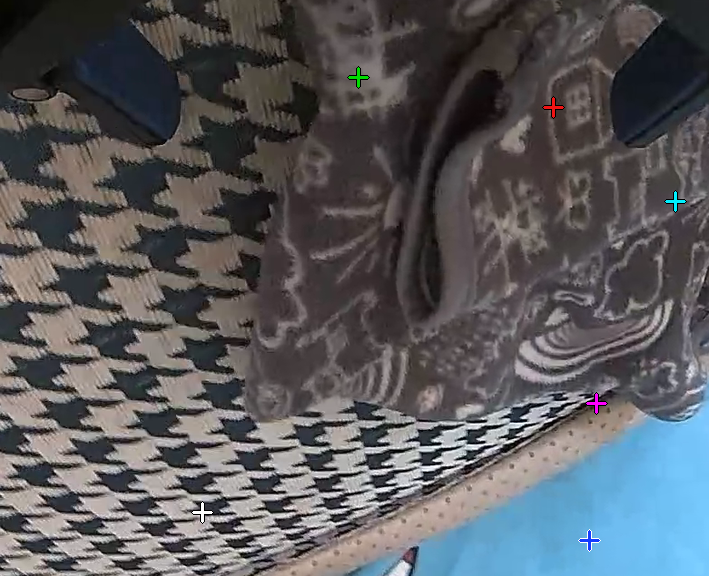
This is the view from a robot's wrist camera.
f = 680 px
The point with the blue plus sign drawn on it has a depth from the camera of 349 mm.
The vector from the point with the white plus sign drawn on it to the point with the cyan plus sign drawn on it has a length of 217 mm.
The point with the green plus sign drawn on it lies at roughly 124 mm from the camera.
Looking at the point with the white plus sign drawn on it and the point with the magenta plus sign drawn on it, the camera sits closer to the point with the white plus sign drawn on it.
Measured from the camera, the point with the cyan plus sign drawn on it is 210 mm away.
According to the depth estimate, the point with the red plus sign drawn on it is 176 mm from the camera.
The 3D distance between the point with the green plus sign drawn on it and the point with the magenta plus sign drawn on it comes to 289 mm.
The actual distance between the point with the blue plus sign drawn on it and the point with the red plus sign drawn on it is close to 271 mm.
